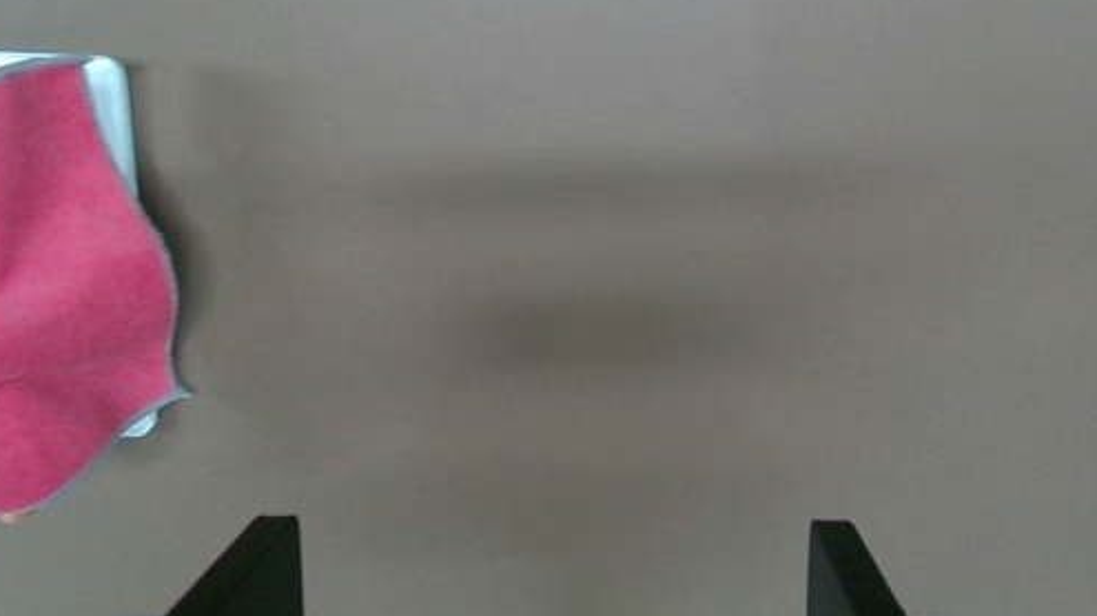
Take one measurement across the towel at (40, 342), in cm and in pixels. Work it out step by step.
Physical size: about 23.6 cm
Edges: (40, 65), (40, 504)
Apparent size = 504 - 65 = 439 px
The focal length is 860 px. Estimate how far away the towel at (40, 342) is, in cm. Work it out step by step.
Distance from the camera = focal length * physical size / apparent size = 860 * 23.6 / 439 = 46.2 cm
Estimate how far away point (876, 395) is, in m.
0.54
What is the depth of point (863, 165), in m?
0.51
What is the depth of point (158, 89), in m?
0.50
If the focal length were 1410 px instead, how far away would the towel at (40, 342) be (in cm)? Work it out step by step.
Distance from the camera = focal length * physical size / apparent size = 1410 * 23.6 / 439 = 75.8 cm
